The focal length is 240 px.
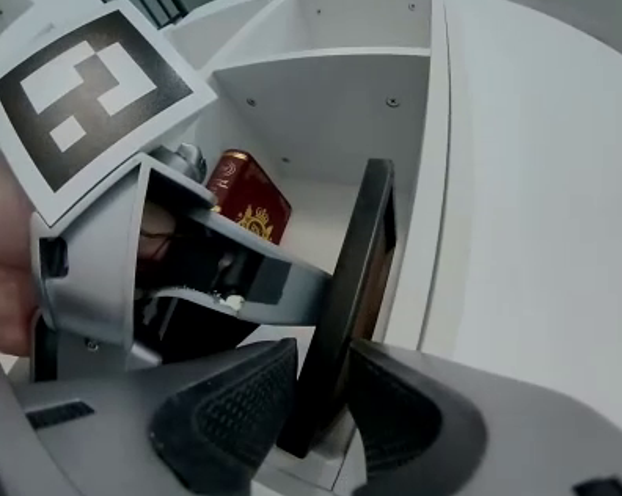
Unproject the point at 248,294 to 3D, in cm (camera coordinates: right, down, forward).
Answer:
(-2.4, 1.8, 9.1)

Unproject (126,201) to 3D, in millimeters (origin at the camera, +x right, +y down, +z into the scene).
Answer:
(-53, -12, 57)

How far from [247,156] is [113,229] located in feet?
0.878

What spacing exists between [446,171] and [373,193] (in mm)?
46

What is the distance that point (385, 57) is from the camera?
0.169 m

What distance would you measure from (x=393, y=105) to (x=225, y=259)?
0.234 m

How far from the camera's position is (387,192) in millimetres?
124

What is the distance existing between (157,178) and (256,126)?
12.20 inches

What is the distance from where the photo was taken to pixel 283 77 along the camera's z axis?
0.228 m

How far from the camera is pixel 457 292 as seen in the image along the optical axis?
100 mm

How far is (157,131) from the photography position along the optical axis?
0.190ft

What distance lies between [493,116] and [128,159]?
22.11 inches

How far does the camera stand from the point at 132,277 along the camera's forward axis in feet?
0.195

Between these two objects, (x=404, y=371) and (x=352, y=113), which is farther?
(x=352, y=113)

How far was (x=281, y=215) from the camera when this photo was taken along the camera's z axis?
40.2 centimetres

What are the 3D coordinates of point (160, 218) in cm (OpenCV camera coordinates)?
(-5.3, -0.9, 7.5)

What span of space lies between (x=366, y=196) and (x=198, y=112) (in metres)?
0.091

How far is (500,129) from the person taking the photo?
1.125ft

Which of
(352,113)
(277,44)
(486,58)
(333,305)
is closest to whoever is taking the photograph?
(333,305)

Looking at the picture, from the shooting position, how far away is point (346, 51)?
0.182 meters

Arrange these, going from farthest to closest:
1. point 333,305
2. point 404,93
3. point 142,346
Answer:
point 404,93
point 333,305
point 142,346

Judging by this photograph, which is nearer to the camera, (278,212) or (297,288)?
(297,288)

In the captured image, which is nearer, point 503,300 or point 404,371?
point 404,371
